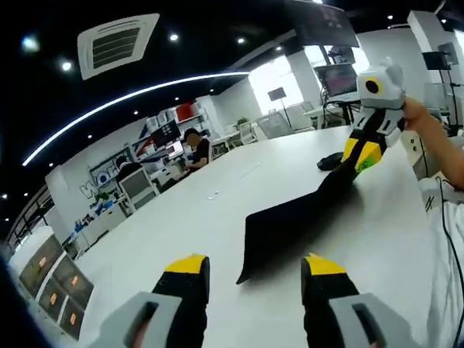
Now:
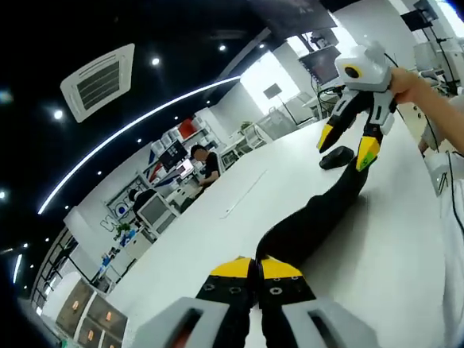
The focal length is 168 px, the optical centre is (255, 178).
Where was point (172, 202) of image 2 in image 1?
[155, 180]
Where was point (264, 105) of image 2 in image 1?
[265, 106]
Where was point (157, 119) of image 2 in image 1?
[159, 95]
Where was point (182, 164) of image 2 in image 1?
[172, 145]
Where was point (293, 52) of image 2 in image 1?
[307, 62]
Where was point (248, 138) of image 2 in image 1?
[242, 134]
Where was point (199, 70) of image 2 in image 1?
[211, 56]
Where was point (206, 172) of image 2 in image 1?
[195, 158]
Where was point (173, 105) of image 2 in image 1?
[178, 85]
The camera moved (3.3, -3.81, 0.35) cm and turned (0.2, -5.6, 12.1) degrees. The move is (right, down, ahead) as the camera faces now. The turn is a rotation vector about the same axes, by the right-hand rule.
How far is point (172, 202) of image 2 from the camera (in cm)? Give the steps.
Same point in image 1: (155, 180)
Lens distortion: too large to triangulate
Estimated depth ~ 242.5 cm
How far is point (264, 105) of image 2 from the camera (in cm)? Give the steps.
Same point in image 1: (265, 106)
Lens distortion: too large to triangulate
Estimated depth ~ 532.1 cm
